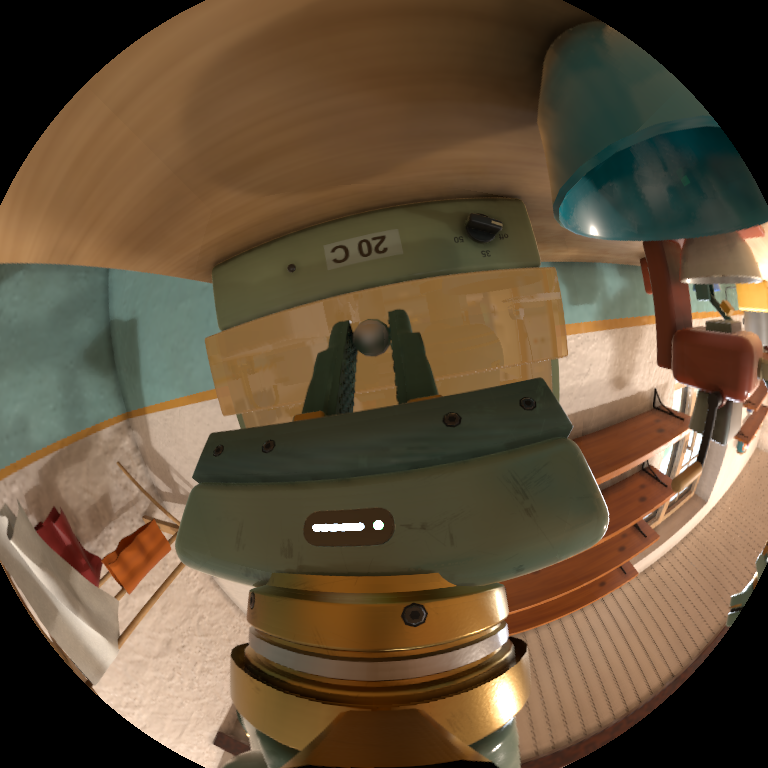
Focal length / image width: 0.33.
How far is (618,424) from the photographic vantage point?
0.48m

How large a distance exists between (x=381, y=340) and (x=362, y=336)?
0.01 metres

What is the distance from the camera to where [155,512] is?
60.9 centimetres

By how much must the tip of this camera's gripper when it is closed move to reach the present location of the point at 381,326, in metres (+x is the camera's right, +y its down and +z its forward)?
(0.006, 0.002, -0.016)

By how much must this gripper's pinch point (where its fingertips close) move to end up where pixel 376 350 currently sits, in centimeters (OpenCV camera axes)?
(0.3, 1.4, -1.4)

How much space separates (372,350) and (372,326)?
1.3 cm

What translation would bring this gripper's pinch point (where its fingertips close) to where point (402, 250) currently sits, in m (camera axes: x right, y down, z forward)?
(0.021, -0.070, 0.027)

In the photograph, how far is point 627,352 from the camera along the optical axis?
17.55 inches

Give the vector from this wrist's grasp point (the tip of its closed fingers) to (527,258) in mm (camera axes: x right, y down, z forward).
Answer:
(125, -71, 20)

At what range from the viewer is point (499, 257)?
17.2 centimetres

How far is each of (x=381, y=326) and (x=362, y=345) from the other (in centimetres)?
1.4

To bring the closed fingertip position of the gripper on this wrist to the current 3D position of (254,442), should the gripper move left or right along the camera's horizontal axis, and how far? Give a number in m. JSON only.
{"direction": "left", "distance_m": 0.032}

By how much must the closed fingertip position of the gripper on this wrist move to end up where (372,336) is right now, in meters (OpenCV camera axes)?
(0.001, 0.007, -0.017)

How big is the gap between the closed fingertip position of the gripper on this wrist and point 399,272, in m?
0.06

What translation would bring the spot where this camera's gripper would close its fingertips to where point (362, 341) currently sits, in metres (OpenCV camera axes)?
(-0.004, 0.010, -0.016)

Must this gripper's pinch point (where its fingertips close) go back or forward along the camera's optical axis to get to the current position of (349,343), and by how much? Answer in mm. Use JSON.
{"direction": "back", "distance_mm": 19}

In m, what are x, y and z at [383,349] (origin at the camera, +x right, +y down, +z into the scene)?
(0.000, -0.018, 0.136)

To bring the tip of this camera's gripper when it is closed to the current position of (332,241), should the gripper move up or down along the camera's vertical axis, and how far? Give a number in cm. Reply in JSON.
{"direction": "up", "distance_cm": 8.1}

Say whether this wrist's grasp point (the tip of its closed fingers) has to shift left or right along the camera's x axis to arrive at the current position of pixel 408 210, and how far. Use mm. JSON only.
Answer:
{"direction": "right", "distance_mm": 26}

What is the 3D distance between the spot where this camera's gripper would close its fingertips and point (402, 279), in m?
0.06
